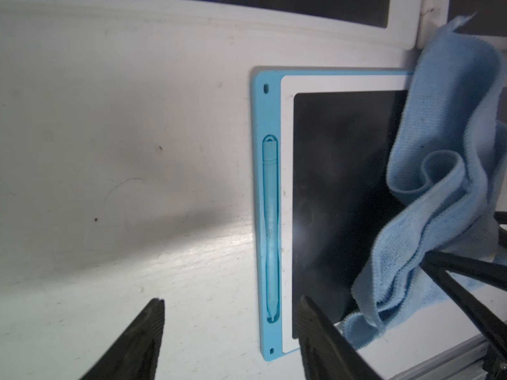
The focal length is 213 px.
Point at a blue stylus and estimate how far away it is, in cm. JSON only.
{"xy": [270, 230], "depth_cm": 14.2}
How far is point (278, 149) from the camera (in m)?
0.131
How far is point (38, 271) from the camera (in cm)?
10.8
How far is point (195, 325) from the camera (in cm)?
14.2
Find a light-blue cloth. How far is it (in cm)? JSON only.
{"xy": [445, 131], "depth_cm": 16.1}
